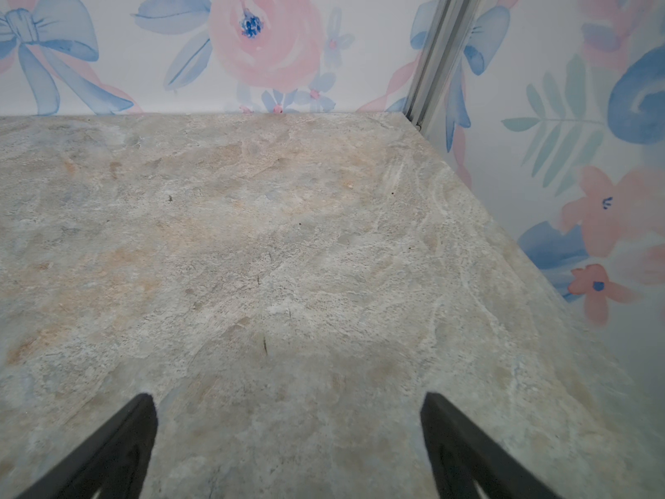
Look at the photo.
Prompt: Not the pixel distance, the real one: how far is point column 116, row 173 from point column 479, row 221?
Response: 37.7 cm.

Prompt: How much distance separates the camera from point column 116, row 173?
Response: 26.9 cm.

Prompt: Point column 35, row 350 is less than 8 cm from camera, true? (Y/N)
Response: N.

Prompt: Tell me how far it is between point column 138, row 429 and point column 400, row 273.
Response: 20.3 cm.

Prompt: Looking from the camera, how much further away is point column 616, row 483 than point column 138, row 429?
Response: 9.6 cm.

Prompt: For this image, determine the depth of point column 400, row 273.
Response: 24.1 cm.

